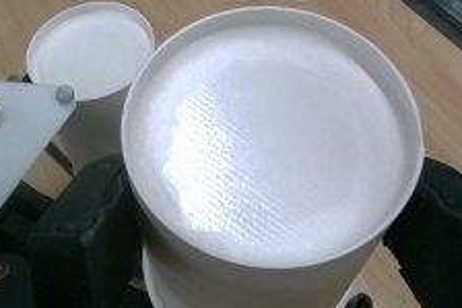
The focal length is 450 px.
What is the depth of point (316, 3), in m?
0.417
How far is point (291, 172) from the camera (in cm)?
8.2
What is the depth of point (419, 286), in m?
0.086
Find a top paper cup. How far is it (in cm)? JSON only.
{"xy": [275, 170], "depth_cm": 8.2}
